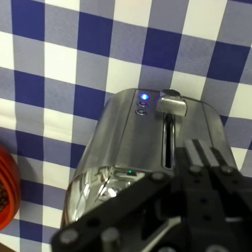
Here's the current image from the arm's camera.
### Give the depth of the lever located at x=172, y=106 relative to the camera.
0.271 metres

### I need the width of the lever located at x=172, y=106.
0.030 metres

